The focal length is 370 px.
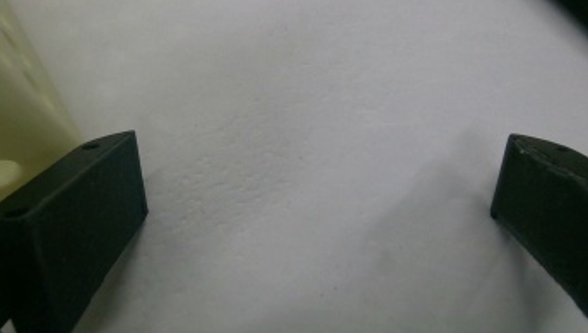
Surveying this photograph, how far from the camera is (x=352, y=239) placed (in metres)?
0.095

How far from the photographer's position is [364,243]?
94 millimetres

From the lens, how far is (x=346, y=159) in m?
0.104

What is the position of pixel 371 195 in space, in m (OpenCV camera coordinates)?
(0.021, 0.008, 0.099)

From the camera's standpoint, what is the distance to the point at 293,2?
0.418 feet

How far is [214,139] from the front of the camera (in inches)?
4.17

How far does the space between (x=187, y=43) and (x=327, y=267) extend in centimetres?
8.2

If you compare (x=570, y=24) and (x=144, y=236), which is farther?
(x=570, y=24)

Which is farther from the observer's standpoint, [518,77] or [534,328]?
[518,77]

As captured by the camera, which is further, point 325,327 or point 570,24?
point 570,24

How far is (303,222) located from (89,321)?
0.181ft

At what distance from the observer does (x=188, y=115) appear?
109 millimetres

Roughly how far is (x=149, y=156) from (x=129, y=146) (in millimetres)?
22

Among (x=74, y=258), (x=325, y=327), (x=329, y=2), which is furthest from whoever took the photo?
(x=329, y=2)

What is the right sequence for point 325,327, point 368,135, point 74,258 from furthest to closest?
point 368,135, point 325,327, point 74,258

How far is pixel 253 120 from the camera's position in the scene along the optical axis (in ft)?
0.355

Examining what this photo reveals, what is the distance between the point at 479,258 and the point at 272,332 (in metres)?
0.054

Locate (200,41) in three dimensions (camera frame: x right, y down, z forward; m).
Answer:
(-0.030, -0.041, 0.120)

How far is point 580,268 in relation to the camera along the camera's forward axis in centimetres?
6.5

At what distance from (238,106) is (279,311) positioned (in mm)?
58

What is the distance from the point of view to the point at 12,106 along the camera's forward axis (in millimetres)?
69

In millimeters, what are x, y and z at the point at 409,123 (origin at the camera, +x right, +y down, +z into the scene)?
(34, -13, 108)
